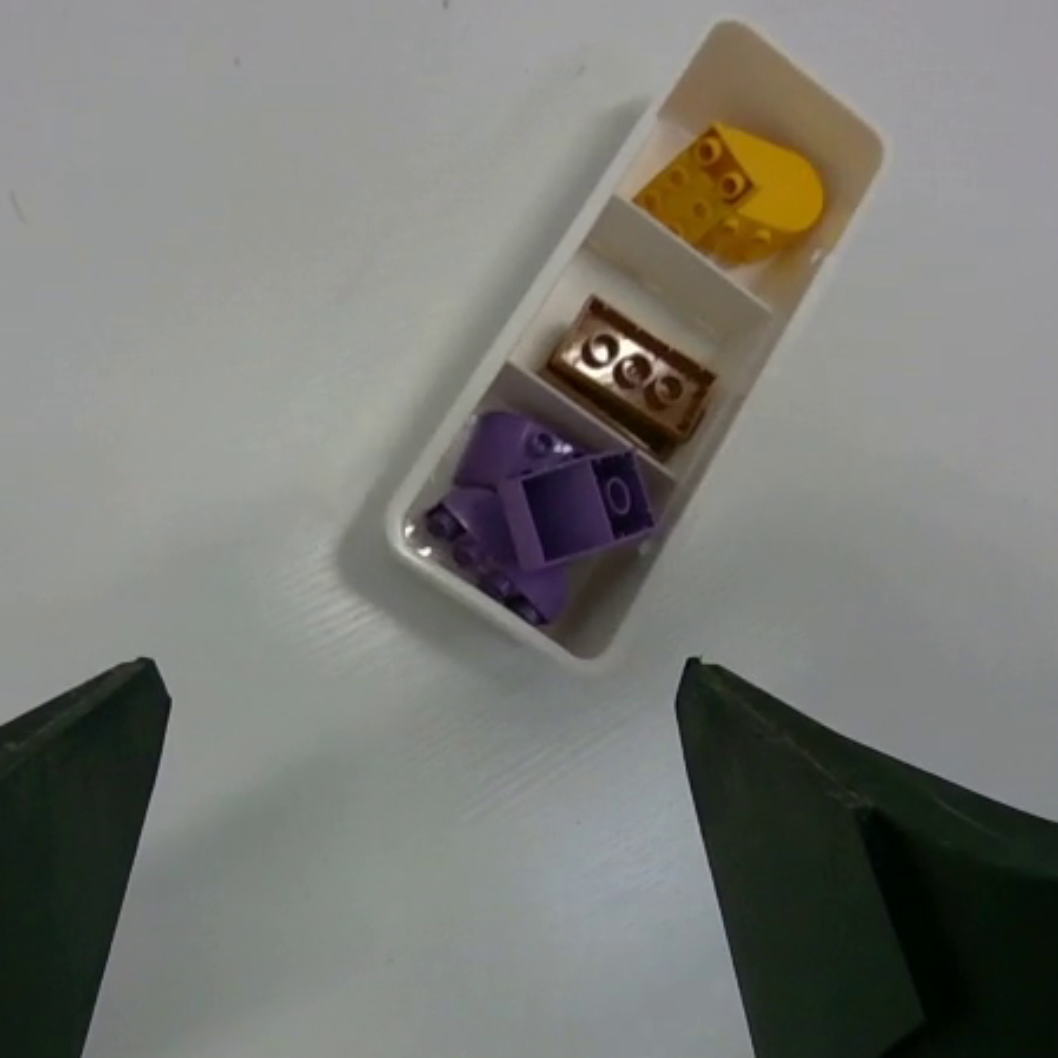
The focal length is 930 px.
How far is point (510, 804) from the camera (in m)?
0.37
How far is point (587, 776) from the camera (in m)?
0.38
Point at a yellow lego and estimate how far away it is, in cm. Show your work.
Pixel: (736, 194)
Opposite edges: (690, 244), (785, 149)
Size in the image = sqrt((785 - 690)^2 + (244 - 149)^2) = 134 px
True size: about 5.9 cm
Distance from the camera = focal length * true size / size in the image = 930 * 5.9 / 134 = 40.9 cm
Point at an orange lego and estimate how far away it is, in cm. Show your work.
Pixel: (635, 378)
Opposite edges: (567, 335), (698, 423)
Size in the image = sqrt((698 - 567)^2 + (423 - 335)^2) = 158 px
True size: about 6.6 cm
Distance from the camera = focal length * true size / size in the image = 930 * 6.6 / 158 = 38.8 cm
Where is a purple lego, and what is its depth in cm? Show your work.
Pixel: (578, 507)
Opposite edges: (510, 529), (643, 489)
Size in the image = sqrt((643 - 510)^2 + (529 - 489)^2) = 139 px
True size: about 5.2 cm
Distance from the camera = focal length * true size / size in the image = 930 * 5.2 / 139 = 34.8 cm
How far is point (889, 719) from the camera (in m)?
0.42
